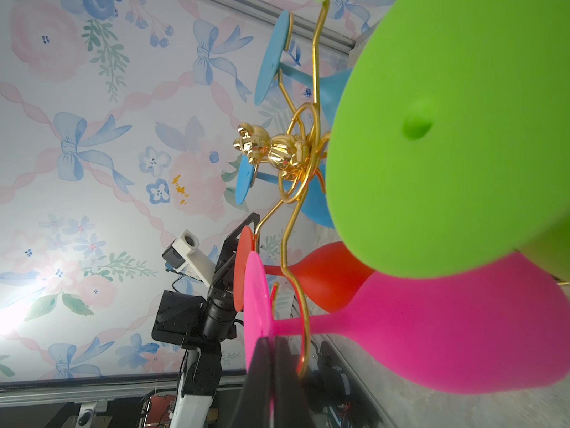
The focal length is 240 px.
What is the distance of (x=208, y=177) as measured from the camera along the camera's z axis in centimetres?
64.6

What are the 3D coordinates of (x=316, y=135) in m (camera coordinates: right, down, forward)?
(0.018, -0.044, 0.144)

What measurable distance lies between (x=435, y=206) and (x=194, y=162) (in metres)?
0.65

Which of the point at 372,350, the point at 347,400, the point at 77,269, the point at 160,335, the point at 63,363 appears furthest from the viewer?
the point at 63,363

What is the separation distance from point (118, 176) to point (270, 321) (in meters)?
0.63

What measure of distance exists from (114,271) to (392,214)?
2.386 feet

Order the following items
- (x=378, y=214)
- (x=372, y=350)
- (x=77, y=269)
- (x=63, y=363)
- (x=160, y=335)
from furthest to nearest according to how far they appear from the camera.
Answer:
(x=63, y=363), (x=77, y=269), (x=160, y=335), (x=372, y=350), (x=378, y=214)

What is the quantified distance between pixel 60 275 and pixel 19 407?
14.10 inches

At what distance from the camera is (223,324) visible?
15.25 inches

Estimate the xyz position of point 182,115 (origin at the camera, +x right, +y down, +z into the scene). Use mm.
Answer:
(-266, -236, 601)

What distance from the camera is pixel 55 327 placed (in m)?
0.58

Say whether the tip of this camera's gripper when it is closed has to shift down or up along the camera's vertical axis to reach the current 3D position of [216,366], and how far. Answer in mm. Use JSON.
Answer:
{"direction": "down", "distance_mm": 187}

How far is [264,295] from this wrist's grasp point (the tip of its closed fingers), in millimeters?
20

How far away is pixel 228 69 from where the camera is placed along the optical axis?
62.9cm

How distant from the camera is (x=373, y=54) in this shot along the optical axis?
0.257ft

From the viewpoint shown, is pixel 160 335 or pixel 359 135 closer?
pixel 359 135

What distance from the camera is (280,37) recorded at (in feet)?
0.66

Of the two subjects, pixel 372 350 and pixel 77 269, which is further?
pixel 77 269

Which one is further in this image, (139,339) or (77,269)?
(139,339)

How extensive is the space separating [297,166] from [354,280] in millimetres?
130

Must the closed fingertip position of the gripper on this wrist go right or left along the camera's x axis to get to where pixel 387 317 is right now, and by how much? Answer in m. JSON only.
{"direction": "right", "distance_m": 0.059}

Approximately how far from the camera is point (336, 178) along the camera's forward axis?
0.09 metres

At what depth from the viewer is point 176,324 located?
0.38 m

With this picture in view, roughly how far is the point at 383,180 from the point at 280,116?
2.238ft

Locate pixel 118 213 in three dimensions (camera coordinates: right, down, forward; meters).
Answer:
(-0.417, -0.002, 0.577)

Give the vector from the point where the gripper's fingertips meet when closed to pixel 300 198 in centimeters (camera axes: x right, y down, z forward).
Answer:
(1.6, -6.0, 6.6)

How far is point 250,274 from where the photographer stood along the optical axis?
12.8 cm
